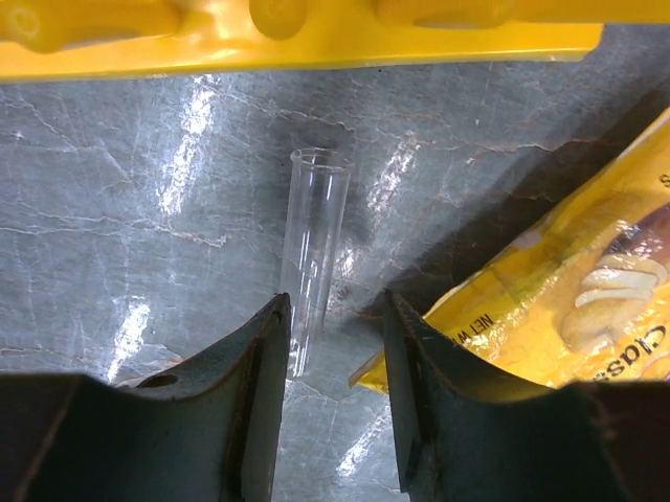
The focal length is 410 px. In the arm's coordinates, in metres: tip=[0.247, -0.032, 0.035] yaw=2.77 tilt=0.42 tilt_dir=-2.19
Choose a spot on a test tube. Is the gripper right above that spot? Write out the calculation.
Test tube: at (319, 177)
Going straight down, the gripper lands at: (329, 270)
Gap right in the picture ~ -0.003 m
Gap up in the picture ~ 0.042 m
Picture right, in the arm's axes = (cos(yaw), sin(yaw)) = (cos(2.77), sin(2.77)) = (-0.932, 0.363)
Picture up, in the arm's axes = (-sin(yaw), cos(yaw)) = (-0.363, -0.932)
Move = gap right * picture right + gap up * picture up = -0.003 * (-0.932, 0.363) + 0.042 * (-0.363, -0.932) = (-0.012, -0.040) m
Target = tip + move = (0.247, -0.032) + (-0.012, -0.040) = (0.235, -0.072) m
Distance to move = sqrt((-0.012)**2 + (-0.040)**2) = 0.042 m
Lined up (within 0.02 m)? 0.042 >= 0.02, so no
